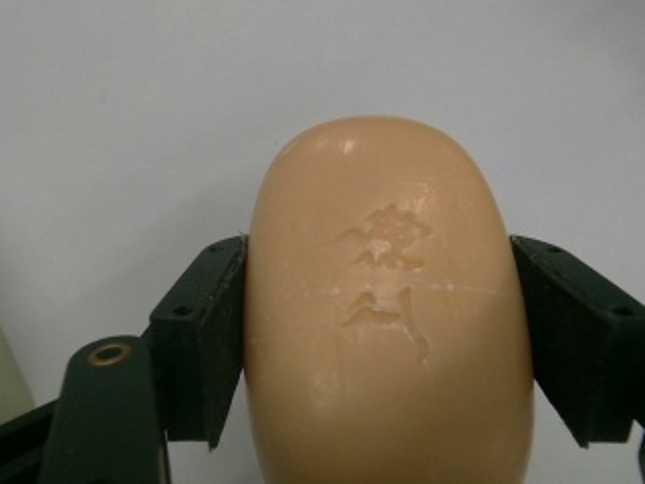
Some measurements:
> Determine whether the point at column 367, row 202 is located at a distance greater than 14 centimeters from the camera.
No.
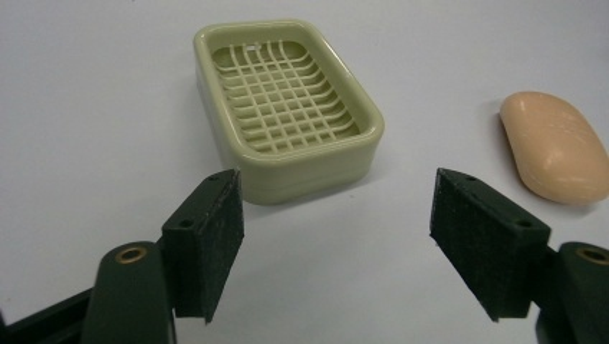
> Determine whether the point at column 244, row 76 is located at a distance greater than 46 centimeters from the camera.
No.
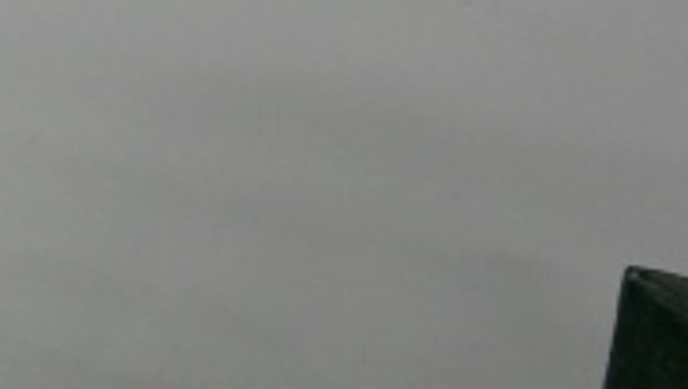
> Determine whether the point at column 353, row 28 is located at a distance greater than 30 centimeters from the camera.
No.
